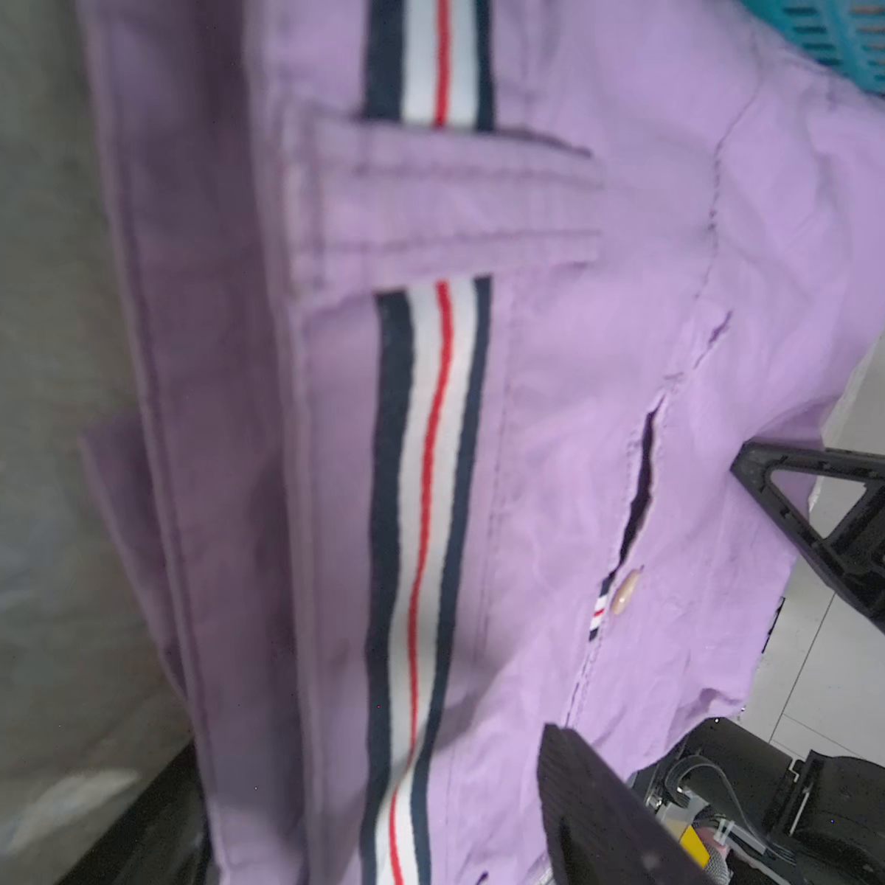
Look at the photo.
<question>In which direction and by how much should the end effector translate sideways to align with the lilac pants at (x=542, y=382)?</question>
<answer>Right: 2.5 centimetres</answer>
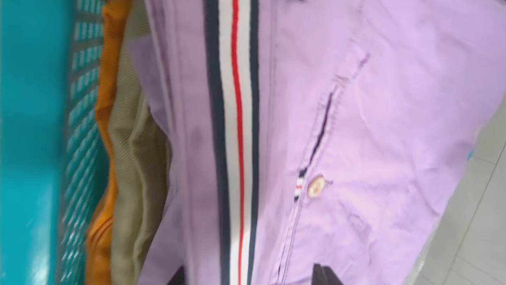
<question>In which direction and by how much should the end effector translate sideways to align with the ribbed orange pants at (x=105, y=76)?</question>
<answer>Left: 8.0 centimetres</answer>
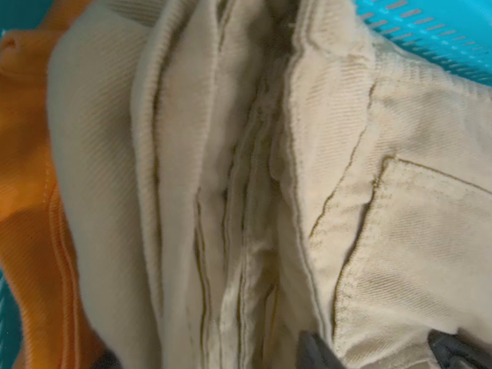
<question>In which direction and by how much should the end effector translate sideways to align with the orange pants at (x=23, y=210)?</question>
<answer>Left: 8.0 centimetres</answer>
